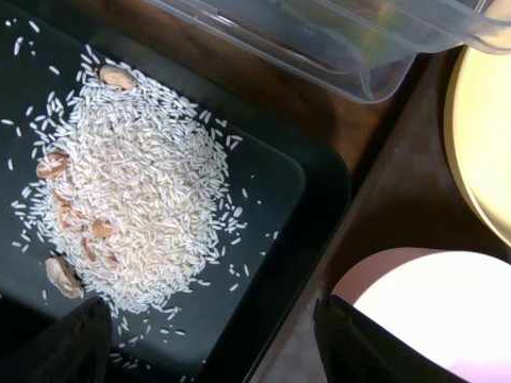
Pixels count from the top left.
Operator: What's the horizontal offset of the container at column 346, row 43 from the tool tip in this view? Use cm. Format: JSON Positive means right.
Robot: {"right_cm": 7.2}
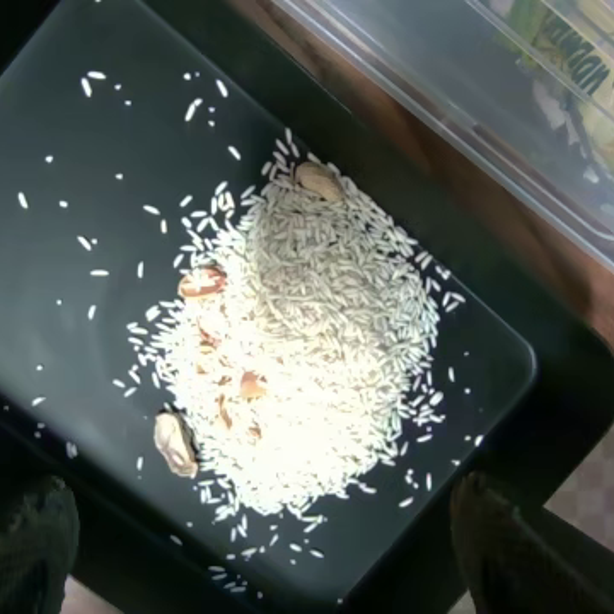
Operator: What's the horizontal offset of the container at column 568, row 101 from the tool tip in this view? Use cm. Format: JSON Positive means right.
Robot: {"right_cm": 10.6}
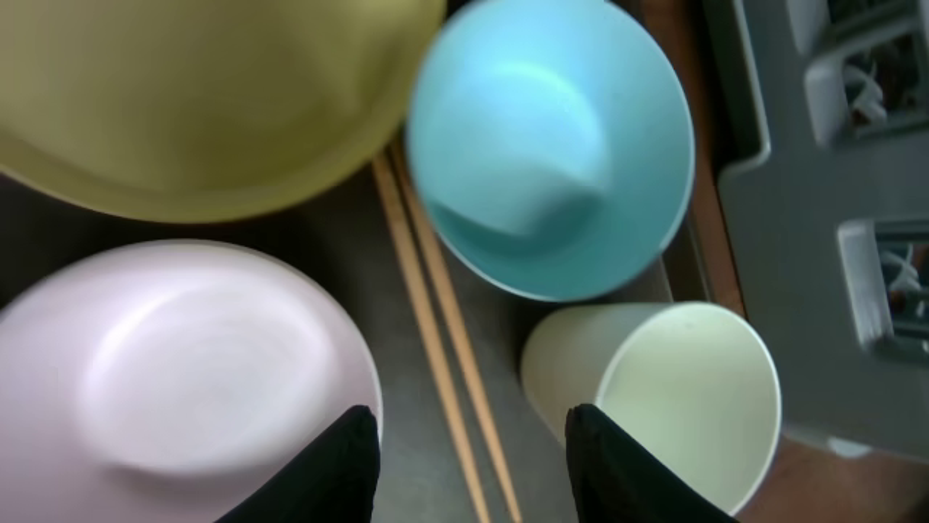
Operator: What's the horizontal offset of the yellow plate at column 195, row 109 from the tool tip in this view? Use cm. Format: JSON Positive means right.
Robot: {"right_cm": -10.7}
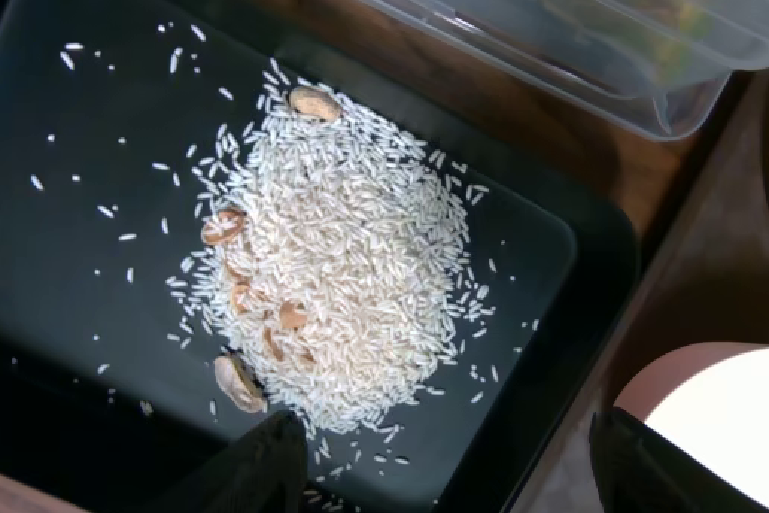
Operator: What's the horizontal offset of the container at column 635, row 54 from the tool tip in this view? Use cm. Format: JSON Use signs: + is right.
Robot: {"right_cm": 7.2}
